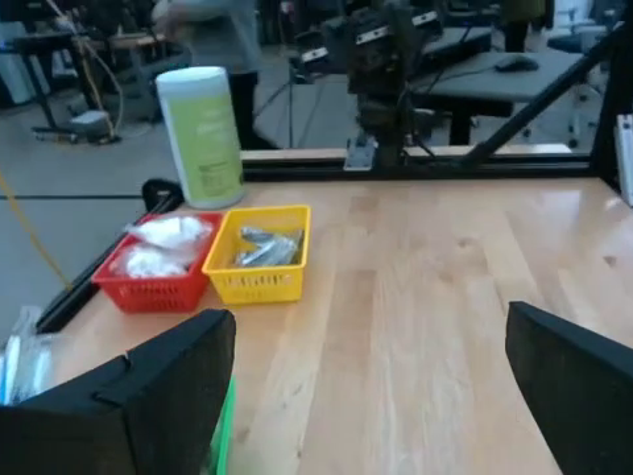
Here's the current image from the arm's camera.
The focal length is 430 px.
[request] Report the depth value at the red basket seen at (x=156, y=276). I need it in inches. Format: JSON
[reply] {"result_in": 18.3}
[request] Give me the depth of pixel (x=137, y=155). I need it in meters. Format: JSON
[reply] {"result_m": 3.865}
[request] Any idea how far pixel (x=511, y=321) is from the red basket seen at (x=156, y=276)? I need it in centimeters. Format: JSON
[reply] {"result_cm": 42.5}
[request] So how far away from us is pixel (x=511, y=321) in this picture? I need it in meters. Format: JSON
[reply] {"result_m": 0.103}
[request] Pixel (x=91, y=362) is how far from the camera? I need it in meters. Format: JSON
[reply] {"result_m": 0.437}
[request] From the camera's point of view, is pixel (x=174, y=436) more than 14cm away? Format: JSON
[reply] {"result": false}
